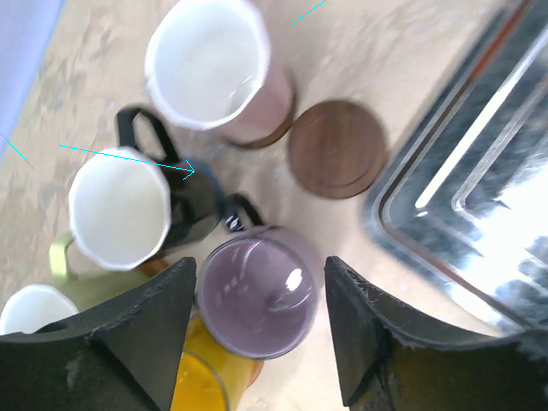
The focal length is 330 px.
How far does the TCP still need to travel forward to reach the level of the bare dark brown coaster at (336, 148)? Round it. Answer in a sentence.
In the gripper's forward direction, the gap from the tips to the bare dark brown coaster at (336, 148) measures 6 in.
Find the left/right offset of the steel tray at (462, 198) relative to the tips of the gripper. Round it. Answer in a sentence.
The arm's lateral step to align the jaws with the steel tray at (462, 198) is 7 in to the right.
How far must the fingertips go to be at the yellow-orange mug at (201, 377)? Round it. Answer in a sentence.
Distance from the claw tips to the yellow-orange mug at (201, 377) is estimated at 6 in.
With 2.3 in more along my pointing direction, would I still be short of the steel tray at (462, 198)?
yes
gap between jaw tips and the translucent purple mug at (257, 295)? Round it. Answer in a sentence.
The gap from the gripper tips to the translucent purple mug at (257, 295) is around 6 in.
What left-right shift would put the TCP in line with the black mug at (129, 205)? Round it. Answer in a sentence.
In the left-right direction, the black mug at (129, 205) is displaced from the claw by 4 in to the left.
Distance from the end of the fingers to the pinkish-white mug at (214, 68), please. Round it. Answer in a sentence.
From the fingertips, the distance to the pinkish-white mug at (214, 68) comes to 8 in.
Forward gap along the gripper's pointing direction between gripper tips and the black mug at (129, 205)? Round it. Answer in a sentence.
For the fingertips to be even with the black mug at (129, 205), the arm must advance 4 in.
